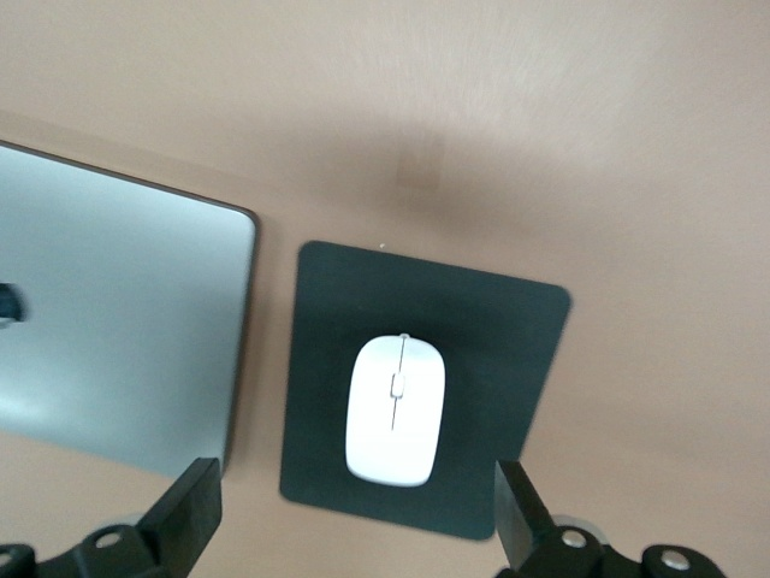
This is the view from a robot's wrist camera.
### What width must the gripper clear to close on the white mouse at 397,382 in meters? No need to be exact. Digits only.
0.06

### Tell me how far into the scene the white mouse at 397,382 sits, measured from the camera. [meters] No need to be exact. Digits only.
0.29

